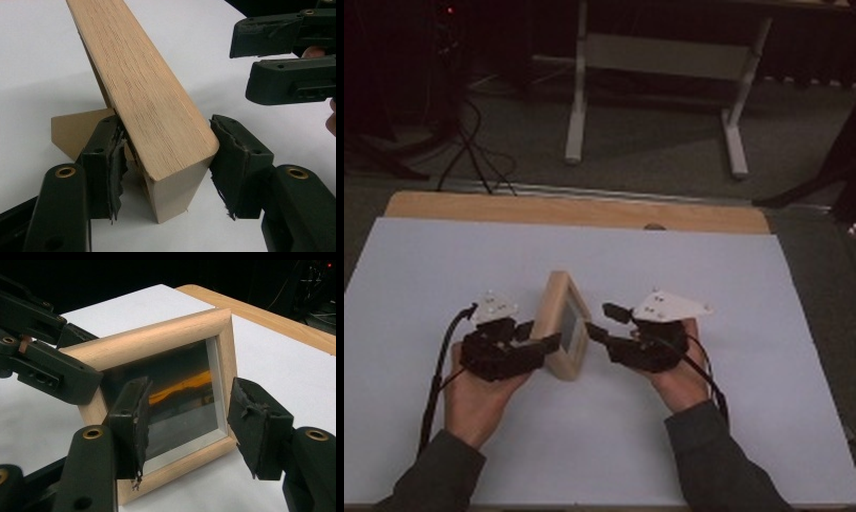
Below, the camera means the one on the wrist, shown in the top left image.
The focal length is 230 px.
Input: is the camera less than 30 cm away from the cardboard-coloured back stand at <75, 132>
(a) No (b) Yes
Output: (b) Yes
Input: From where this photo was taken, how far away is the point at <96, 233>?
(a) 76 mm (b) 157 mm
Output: (b) 157 mm
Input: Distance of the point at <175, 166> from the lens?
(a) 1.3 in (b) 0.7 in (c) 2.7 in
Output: (c) 2.7 in
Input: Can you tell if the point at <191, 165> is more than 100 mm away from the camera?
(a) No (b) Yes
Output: (a) No
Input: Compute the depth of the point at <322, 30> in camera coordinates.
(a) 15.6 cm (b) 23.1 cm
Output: (a) 15.6 cm
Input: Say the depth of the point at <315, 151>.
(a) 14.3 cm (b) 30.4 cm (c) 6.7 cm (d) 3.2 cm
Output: (b) 30.4 cm
